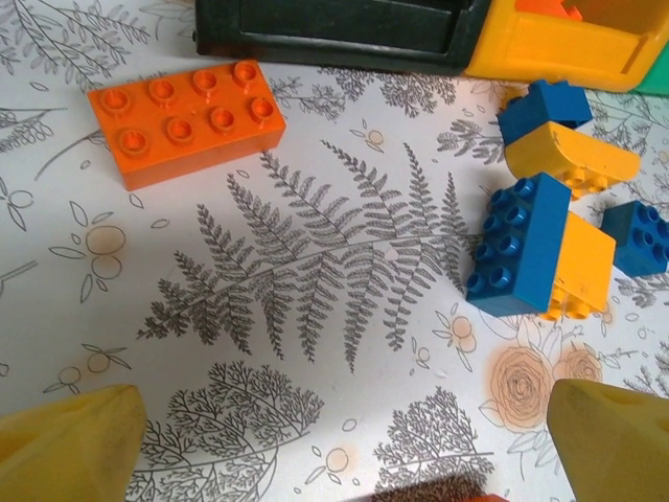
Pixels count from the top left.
Input: Suppose the red-orange lego @ (172, 126) got nudged directly toward the blue lego @ (509, 282). Would it move to the right or left in the image?
Output: right
Input: Seen from the camera, is the motion right or left when the hand shifts sideways from where the blue lego @ (509, 282) is to where the red-orange lego @ (172, 126) is?
Output: left
